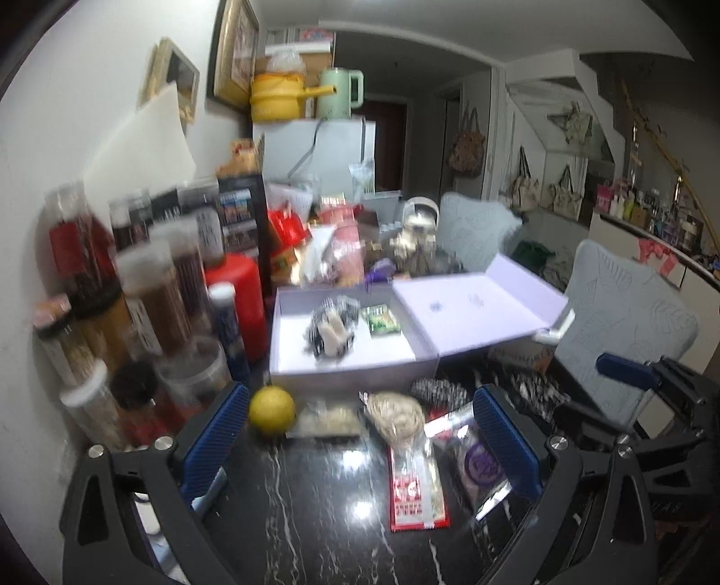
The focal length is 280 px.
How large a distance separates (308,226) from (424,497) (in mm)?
574

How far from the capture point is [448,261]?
56.3 cm

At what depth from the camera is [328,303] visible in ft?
1.540

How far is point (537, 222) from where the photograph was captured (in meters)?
2.020

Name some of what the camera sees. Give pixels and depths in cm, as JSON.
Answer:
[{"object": "grey-white striped plush", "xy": [330, 326], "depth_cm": 40.6}, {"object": "purple packet", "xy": [481, 466], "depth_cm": 22.4}, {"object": "red canister", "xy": [249, 303], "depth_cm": 36.4}, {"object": "yellow lemon", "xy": [271, 410], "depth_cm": 27.5}, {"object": "striped pouch", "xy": [439, 391], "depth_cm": 31.2}, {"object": "small green packet", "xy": [381, 319], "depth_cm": 50.8}]

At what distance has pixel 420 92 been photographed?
279.2 cm

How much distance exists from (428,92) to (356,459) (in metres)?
3.778

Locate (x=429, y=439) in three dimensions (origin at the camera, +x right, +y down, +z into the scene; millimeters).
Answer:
(83, 159, 288)

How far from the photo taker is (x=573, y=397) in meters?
0.342

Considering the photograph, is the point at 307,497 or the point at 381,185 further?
the point at 381,185

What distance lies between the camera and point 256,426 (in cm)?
27.1

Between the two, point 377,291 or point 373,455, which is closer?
point 373,455

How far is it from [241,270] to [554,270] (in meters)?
2.213

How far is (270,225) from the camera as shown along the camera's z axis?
0.465m

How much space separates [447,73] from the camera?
184.9 cm

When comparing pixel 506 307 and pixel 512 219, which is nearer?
pixel 506 307

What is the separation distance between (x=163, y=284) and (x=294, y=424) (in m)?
0.204

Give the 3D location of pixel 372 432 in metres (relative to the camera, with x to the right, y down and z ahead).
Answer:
(0.018, 0.157, 0.313)
